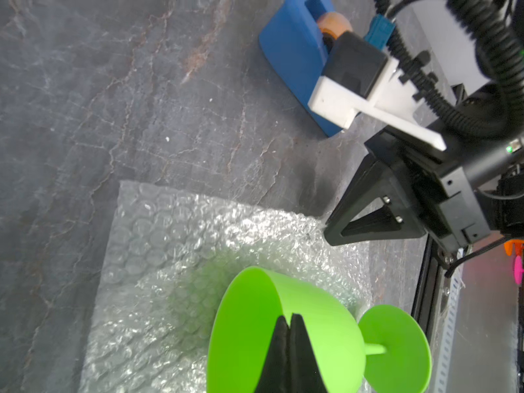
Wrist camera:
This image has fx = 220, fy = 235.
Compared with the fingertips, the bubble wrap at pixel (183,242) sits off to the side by 0.074 m to the left.
